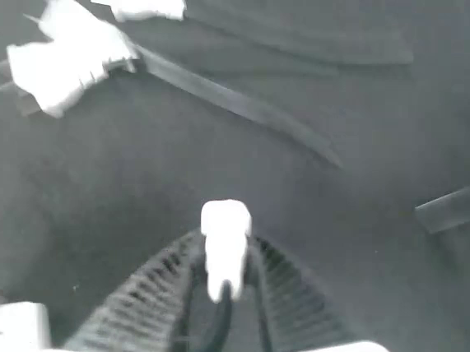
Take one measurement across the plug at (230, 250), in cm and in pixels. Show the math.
Physical span ≈ 1.4 cm
Edges: (204, 250), (247, 250)
Span in the image = 247 - 204 = 43 px
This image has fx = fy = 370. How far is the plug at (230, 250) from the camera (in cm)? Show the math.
Distance from the camera = focal length × physical span / span in the image = 370 × 1.4 / 43 = 12.0 cm
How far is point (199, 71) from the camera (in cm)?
20.5
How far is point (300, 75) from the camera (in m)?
0.205
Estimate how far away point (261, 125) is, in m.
0.202
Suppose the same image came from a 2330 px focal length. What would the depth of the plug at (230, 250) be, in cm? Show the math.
Distance from the camera = focal length × physical span / span in the image = 2330 × 1.4 / 43 = 75.9 cm
